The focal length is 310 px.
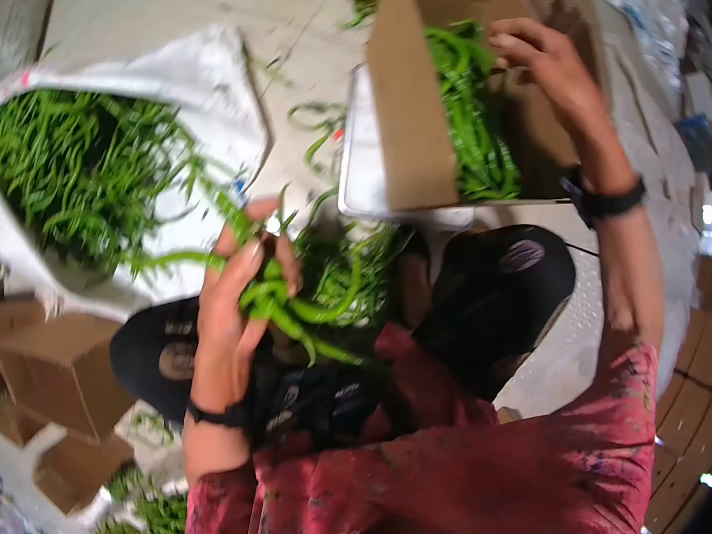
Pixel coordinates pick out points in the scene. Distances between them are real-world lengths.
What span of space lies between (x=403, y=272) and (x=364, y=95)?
39.4cm

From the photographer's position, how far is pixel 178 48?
46.9 cm

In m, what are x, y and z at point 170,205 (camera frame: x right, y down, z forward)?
(-0.436, -0.143, 0.626)

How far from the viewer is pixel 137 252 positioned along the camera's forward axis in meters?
0.621

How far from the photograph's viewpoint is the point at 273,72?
61.7cm

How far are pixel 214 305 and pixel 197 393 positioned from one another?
0.375 feet

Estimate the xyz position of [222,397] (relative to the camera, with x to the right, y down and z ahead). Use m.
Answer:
(-0.128, 0.134, 0.269)

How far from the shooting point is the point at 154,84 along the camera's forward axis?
425mm

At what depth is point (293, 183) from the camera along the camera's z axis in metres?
0.672

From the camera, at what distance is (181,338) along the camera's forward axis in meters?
0.287

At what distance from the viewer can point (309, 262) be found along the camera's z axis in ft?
2.244

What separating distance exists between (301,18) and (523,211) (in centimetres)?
75.6

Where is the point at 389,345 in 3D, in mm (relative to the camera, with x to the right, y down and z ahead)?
(54, 122, 472)

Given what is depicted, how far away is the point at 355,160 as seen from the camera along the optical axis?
23.12 inches

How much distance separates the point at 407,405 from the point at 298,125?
0.612m

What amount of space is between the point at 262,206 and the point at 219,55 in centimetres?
53.2

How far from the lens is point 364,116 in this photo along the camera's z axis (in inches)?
22.60

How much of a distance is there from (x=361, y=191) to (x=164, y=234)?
47.4 cm
